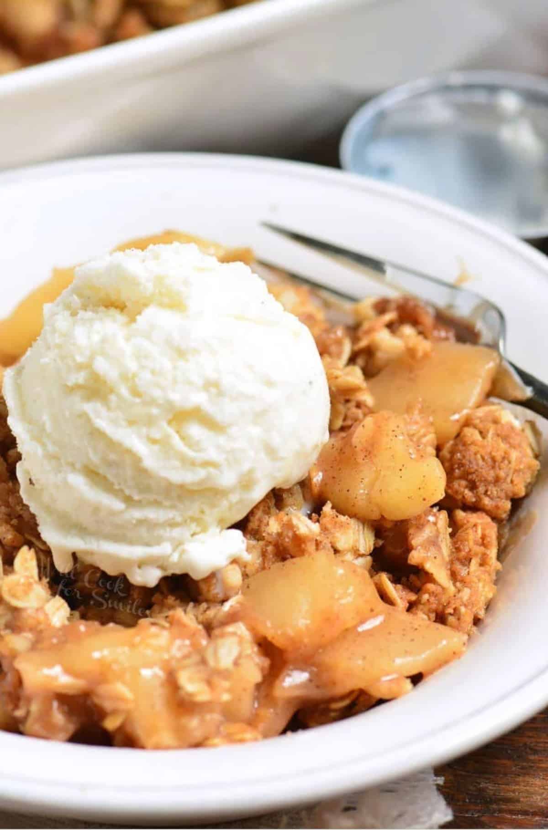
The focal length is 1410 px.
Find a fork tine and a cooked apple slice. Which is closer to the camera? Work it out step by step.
Fork tine: pixel (414, 286), depth ≈ 28.8 cm
Cooked apple slice: pixel (384, 651), depth ≈ 20.9 cm
Depths: 20.9 < 28.8
Closer: cooked apple slice
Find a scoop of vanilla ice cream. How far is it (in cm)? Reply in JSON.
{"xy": [163, 412], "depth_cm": 21.8}
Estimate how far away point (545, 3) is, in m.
0.370
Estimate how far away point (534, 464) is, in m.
0.247
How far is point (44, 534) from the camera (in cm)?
22.6
